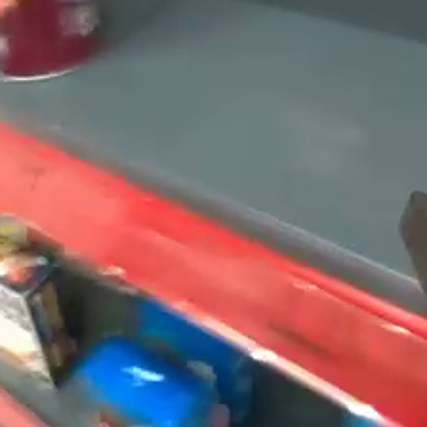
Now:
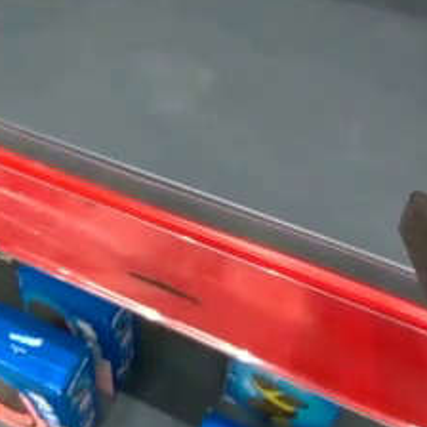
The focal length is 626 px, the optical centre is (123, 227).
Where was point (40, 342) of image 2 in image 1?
[160, 378]
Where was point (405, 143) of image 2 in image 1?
out of view
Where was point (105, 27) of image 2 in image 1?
[248, 80]
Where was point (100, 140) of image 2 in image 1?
[235, 187]
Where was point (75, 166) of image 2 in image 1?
[210, 211]
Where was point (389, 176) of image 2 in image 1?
out of view
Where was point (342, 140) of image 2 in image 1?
out of view
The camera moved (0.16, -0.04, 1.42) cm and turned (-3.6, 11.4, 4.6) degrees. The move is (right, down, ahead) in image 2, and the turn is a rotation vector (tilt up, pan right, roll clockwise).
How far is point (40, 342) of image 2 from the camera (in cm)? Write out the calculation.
In image 1: (160, 378)
Lens distortion: small
Without the rotation = (160, 378) rotated by (3.6, -11.4, -4.6) degrees = (46, 339)
Parallax in x = 46 - 40 = 6 px, too small to triangulate
Depth ~ 49.1 cm
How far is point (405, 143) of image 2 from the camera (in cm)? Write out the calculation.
In image 1: out of view, so can't triangulate
Depth ~ 21.6 cm
